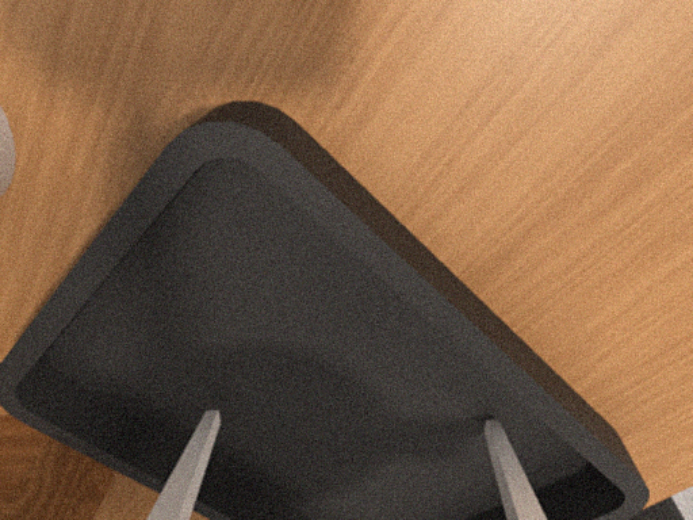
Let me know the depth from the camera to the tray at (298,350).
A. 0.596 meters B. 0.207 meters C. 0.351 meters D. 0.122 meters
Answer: D
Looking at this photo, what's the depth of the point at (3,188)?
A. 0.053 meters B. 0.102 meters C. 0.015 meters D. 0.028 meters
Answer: B
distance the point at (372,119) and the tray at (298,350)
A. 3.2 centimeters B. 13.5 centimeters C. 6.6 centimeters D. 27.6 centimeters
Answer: C
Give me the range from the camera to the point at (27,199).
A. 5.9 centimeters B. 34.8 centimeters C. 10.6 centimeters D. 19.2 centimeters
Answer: C
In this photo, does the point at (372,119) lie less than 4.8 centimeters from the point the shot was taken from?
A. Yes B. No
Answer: B
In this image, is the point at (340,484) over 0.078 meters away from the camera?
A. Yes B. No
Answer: A
